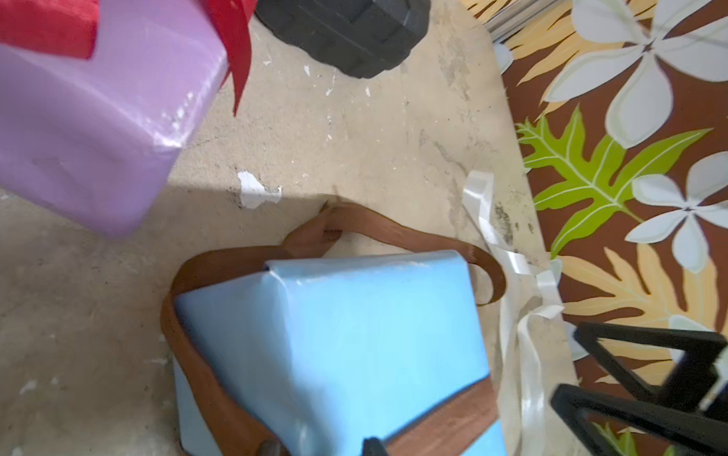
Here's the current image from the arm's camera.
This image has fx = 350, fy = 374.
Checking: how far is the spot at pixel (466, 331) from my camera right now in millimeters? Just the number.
178
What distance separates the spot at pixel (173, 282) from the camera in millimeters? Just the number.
151
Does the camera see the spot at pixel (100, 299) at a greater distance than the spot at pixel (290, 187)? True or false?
False
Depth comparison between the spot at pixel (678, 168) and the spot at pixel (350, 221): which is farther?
spot at pixel (678, 168)
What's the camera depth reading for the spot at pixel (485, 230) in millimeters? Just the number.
426
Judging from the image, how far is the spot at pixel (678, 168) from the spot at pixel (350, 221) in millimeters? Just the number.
568
